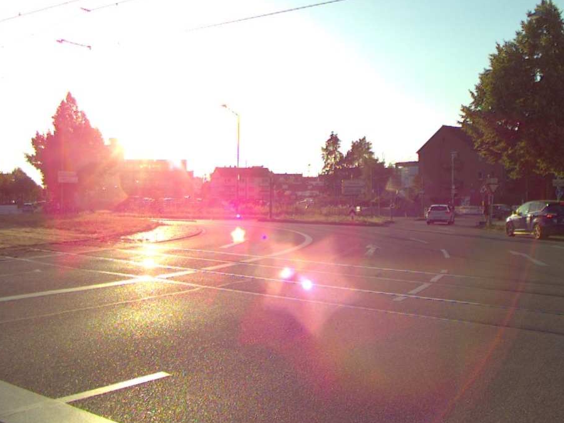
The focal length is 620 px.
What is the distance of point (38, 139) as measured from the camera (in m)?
75.0

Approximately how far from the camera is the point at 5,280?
30.2 ft

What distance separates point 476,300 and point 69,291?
229 inches

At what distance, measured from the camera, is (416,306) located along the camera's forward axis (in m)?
8.52

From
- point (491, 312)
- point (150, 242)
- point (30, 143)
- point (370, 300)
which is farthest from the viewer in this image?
point (30, 143)

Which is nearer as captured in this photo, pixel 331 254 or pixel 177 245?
pixel 331 254

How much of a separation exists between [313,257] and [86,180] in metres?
66.3

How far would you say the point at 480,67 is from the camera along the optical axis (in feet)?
119

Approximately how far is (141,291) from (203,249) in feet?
20.3

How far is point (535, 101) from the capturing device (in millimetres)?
32883

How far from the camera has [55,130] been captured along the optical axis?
239ft

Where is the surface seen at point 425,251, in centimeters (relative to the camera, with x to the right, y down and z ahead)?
(362, 97, 1632)

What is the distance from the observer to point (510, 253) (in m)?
16.6

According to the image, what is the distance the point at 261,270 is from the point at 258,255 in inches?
101

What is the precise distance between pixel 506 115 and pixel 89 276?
2900cm

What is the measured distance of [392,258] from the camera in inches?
565

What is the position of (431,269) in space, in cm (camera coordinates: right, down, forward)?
(286, 108, 1244)

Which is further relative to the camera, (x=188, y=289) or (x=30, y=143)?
(x=30, y=143)

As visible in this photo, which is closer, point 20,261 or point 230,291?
point 230,291

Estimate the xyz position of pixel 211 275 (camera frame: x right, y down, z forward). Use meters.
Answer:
(-1.25, 1.06, 10.67)

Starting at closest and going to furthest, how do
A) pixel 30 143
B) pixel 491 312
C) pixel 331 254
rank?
pixel 491 312
pixel 331 254
pixel 30 143

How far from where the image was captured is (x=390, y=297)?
29.6ft

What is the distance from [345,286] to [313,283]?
600 mm
